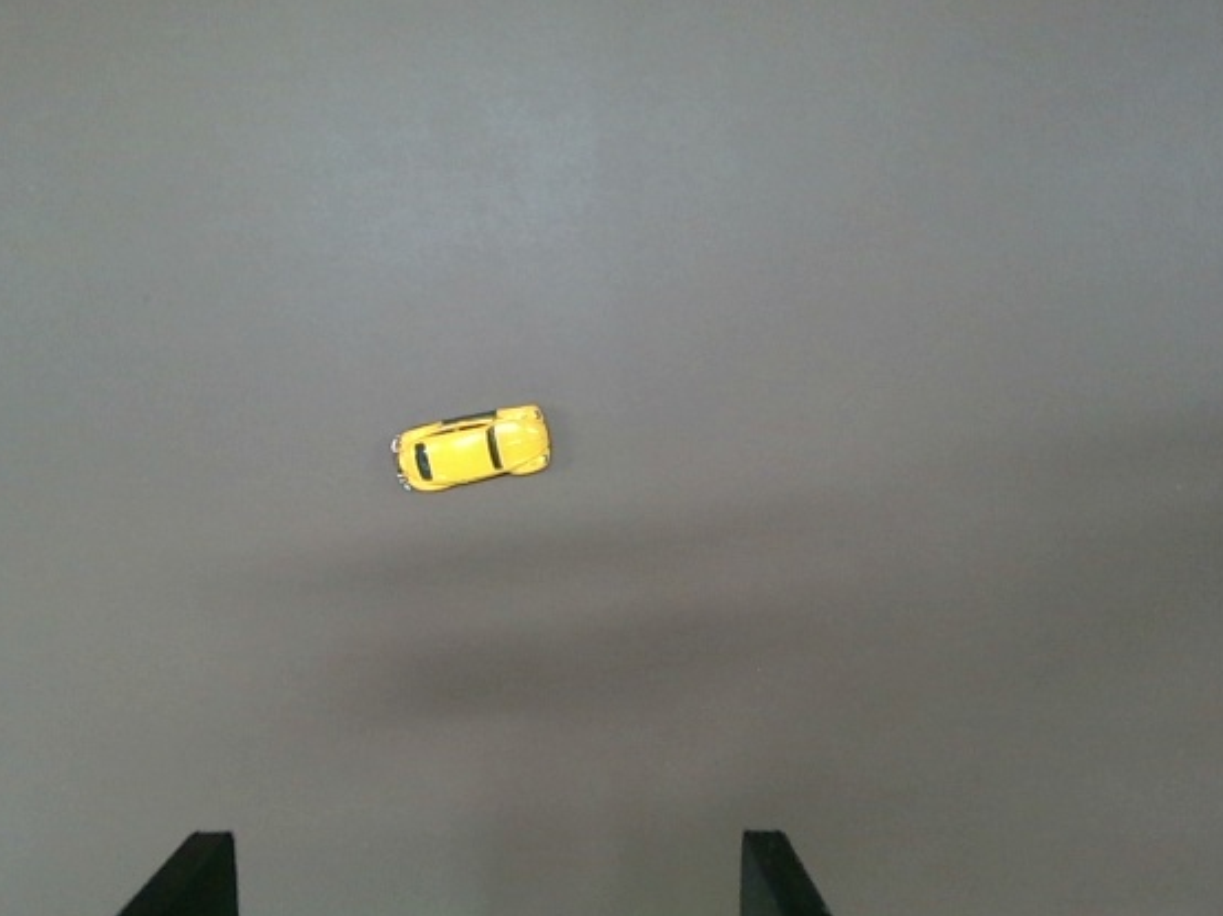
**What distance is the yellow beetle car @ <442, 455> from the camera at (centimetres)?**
Roughly 58.5 centimetres.

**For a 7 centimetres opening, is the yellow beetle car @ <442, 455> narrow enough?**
Yes.

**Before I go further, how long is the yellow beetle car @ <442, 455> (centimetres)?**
Roughly 10.8 centimetres.

